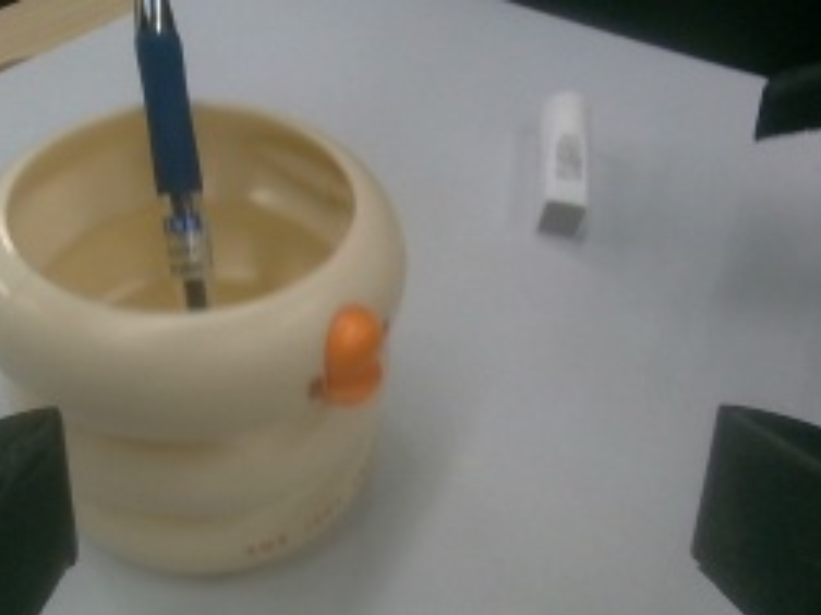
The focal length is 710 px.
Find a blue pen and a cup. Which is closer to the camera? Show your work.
Blue pen: pixel (158, 37), depth: about 16.7 cm
Cup: pixel (220, 400), depth: about 14.0 cm
Compare the depths: 14.0 < 16.7
Answer: cup
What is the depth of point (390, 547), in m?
0.217
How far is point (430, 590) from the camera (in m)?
0.209
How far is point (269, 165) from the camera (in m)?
0.198
